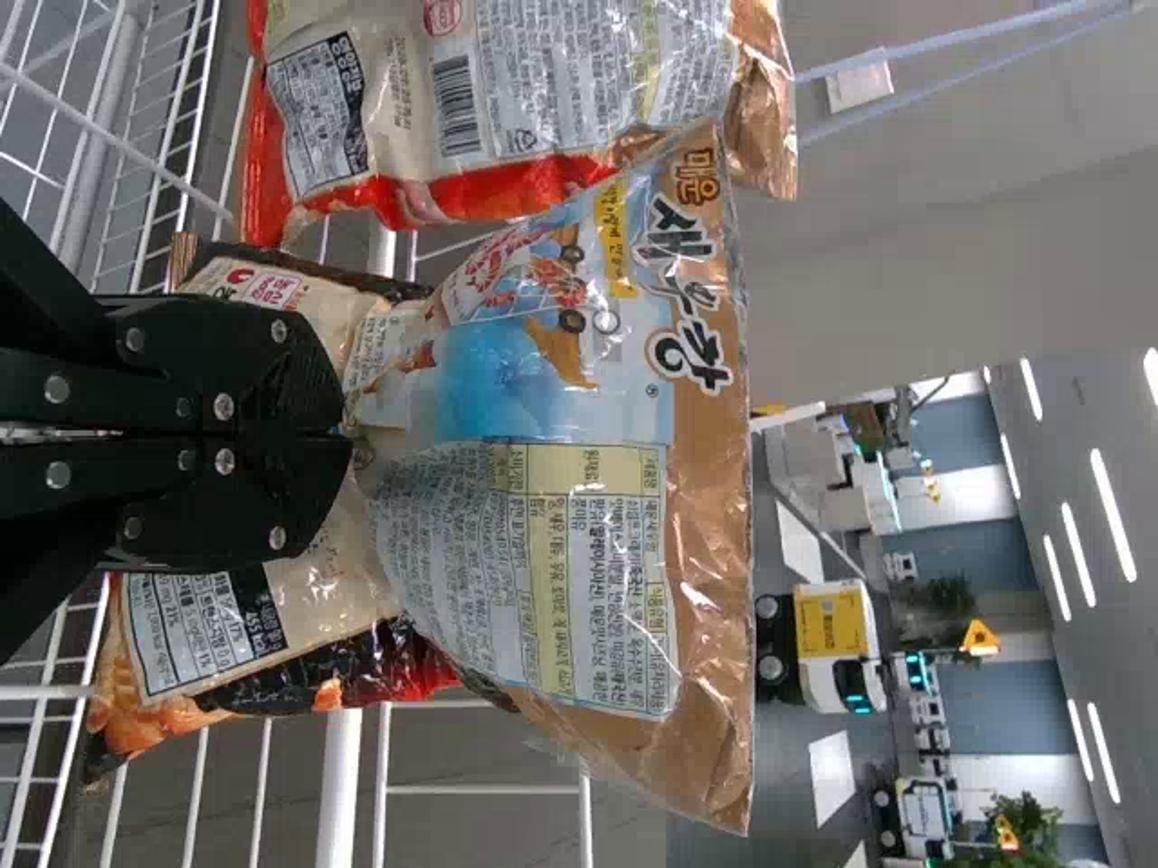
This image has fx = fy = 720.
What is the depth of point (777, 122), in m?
0.248
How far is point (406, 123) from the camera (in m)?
0.248
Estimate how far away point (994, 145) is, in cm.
127.0
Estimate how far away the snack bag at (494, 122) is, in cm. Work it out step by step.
Physical size ~ 20.1 cm
Edge pixels: (248, 122), (793, 122)
Size in the image = 793 - 248 = 545 px
Depth = focal length * physical size / size in the image = 720 * 20.1 / 545 = 26.6 cm
